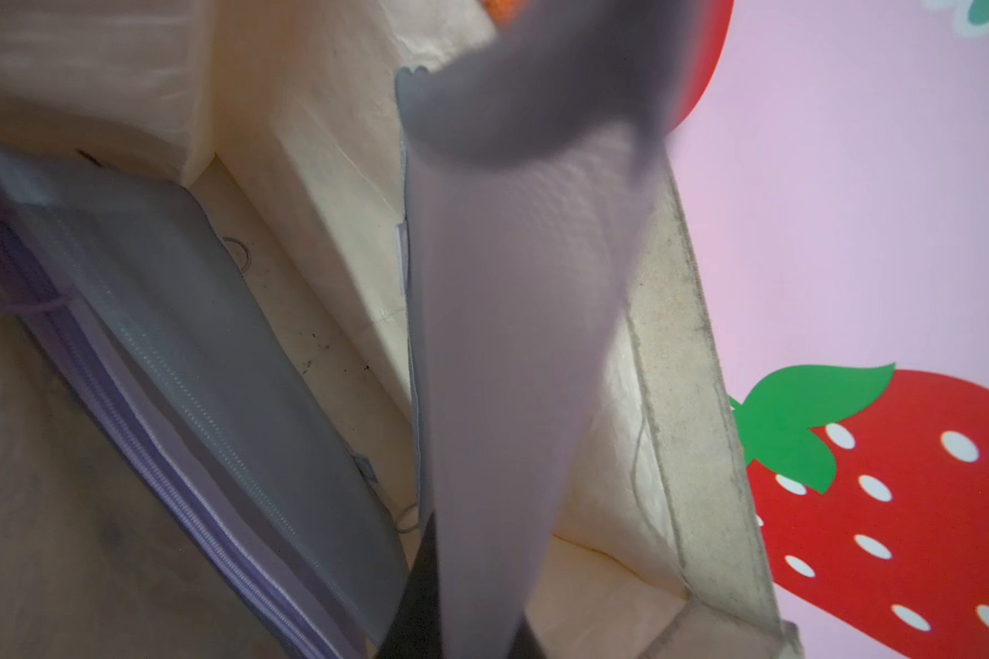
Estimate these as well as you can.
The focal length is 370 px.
**Is the gripper going to be short of the canvas bag @ [724, 598] even after moving 53 mm in the direction it points?**
No.

**I'm trying to aim at the canvas bag @ [724, 598] — tell me the sideways and up/down shift. Tell me briefly.**
Move 103 mm right and 65 mm down.

